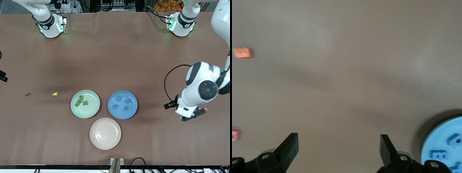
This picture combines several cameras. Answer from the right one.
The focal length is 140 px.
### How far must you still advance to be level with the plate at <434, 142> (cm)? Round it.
16 centimetres

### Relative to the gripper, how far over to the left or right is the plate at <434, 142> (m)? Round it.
right by 0.22 metres

